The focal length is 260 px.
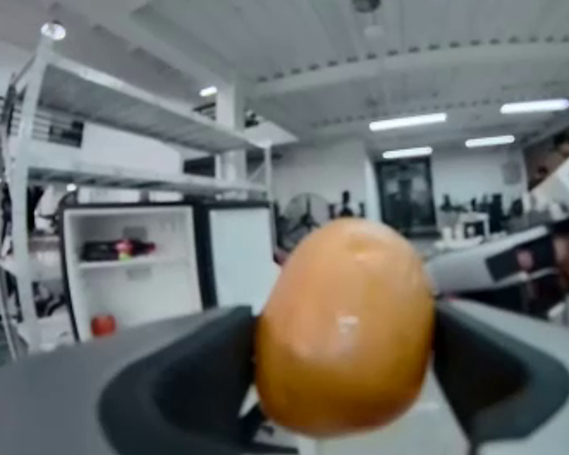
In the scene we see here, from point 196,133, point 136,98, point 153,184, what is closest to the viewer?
point 136,98

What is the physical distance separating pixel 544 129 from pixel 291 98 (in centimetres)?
536.1

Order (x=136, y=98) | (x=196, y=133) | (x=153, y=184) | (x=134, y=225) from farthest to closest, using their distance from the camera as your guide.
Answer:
(x=196, y=133), (x=153, y=184), (x=136, y=98), (x=134, y=225)

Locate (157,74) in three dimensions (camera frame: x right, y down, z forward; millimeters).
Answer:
(-2738, -2963, 4623)

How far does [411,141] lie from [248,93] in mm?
3449

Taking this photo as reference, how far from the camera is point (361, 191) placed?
195.93 inches

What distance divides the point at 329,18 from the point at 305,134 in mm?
2926

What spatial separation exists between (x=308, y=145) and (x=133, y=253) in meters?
4.93

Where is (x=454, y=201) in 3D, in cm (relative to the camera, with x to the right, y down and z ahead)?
(349.8, -43.3, 461.9)

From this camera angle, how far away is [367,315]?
7.1 cm

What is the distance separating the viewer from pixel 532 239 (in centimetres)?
12.9

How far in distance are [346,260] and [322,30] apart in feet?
8.85

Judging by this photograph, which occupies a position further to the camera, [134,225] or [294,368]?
[134,225]

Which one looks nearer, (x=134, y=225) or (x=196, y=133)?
(x=134, y=225)

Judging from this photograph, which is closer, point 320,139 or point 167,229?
point 167,229

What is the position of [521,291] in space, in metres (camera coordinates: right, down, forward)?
(0.180, 0.060, 0.153)

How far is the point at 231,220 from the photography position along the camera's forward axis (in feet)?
3.01

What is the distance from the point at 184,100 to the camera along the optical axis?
16.609 feet

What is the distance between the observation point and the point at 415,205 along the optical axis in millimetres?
4927

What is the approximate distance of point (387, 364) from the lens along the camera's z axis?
6.8 centimetres

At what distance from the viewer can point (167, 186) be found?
5.733 ft

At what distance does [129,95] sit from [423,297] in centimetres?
156.3

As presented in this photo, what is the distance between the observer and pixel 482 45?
1848 millimetres
